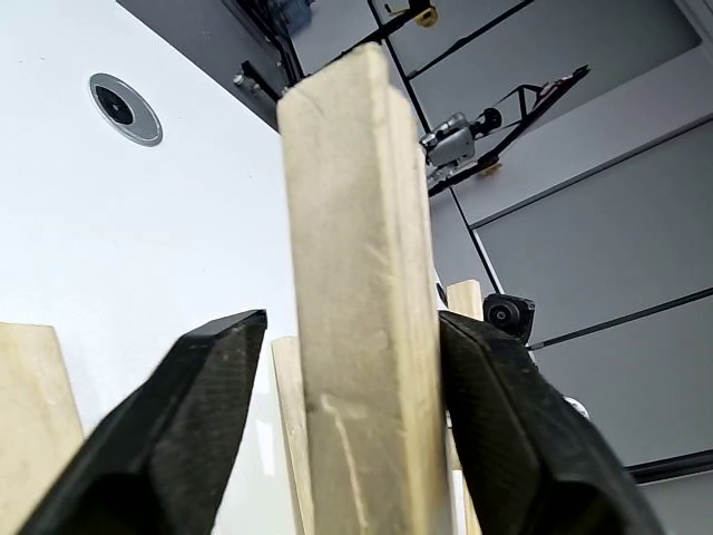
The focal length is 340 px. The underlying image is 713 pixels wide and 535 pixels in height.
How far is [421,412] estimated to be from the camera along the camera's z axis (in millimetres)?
67

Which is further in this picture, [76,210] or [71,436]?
[76,210]

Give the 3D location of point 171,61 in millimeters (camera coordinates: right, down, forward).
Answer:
(-187, -233, 341)

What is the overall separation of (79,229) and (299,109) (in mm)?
194

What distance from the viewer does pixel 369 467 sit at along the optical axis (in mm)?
66

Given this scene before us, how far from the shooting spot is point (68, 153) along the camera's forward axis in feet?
0.690

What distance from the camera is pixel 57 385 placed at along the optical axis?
0.145 meters

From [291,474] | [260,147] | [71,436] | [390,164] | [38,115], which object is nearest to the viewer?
[390,164]

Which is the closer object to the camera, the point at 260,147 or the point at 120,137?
the point at 120,137

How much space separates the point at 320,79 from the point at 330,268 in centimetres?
4.2

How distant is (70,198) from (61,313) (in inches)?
2.92

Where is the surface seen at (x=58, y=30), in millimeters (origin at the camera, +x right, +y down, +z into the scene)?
(-213, -187, 234)

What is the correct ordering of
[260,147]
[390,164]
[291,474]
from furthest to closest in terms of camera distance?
[260,147] > [291,474] > [390,164]

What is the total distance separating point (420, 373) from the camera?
2.71 inches

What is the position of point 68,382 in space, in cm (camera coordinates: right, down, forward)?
(-13.1, 4.1, 15.3)

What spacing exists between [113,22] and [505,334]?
404 millimetres

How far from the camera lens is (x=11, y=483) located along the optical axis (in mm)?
119

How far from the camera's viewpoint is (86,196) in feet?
0.689

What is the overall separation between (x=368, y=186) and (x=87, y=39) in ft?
1.083

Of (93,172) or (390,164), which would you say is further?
(93,172)

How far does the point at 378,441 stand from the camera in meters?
0.066

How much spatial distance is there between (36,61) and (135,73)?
0.293 ft

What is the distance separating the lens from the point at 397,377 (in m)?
0.065
